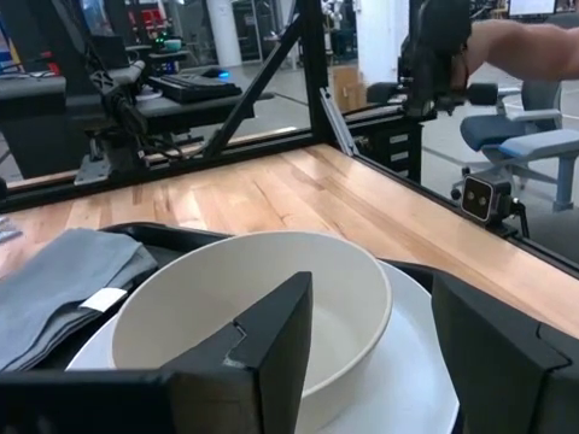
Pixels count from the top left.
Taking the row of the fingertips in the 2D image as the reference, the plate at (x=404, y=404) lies below it.
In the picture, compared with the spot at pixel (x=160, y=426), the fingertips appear higher.
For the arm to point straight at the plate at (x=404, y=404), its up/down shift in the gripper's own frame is 14.1 cm down.
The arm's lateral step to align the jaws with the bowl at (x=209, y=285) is 11.5 cm to the left.
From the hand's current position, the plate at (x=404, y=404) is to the right.
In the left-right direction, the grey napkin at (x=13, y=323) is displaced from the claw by 29.5 cm to the left.
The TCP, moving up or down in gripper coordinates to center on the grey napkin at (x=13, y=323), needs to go 14.6 cm down.
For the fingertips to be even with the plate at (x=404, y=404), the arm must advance 9.8 cm.
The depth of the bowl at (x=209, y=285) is 31.6 cm.
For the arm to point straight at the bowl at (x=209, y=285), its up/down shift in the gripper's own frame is 10.2 cm down.
